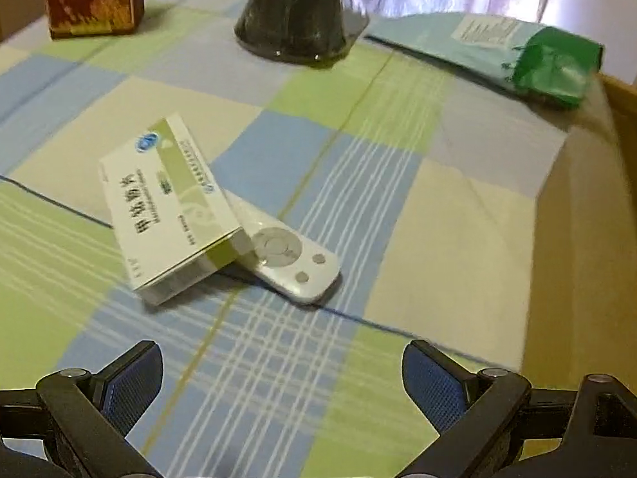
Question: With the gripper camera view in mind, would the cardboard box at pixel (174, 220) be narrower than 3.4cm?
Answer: No

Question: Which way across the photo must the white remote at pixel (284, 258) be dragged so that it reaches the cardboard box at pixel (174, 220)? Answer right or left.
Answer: Left

